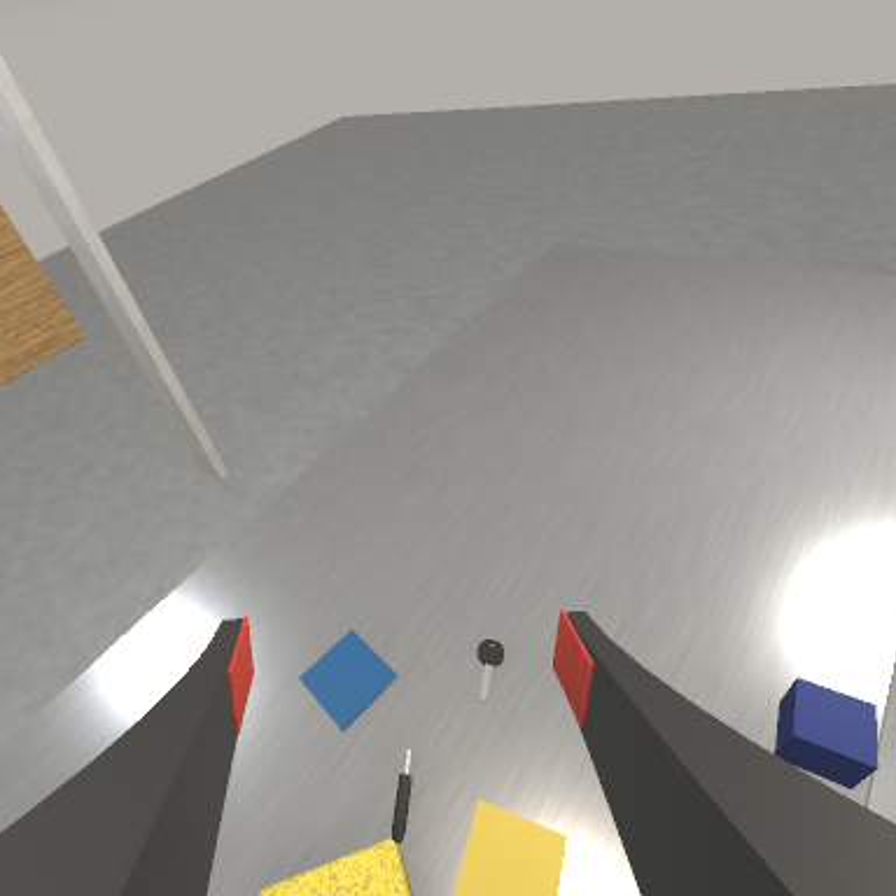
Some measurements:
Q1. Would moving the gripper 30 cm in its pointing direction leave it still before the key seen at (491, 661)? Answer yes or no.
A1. no

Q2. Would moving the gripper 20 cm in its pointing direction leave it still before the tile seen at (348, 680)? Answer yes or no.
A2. yes

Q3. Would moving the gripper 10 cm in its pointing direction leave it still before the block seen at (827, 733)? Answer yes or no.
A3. yes

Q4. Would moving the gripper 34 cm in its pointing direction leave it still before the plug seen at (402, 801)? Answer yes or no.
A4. no

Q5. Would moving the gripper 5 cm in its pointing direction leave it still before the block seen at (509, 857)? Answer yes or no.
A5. yes

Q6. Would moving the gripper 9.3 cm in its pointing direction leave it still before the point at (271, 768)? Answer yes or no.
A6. yes

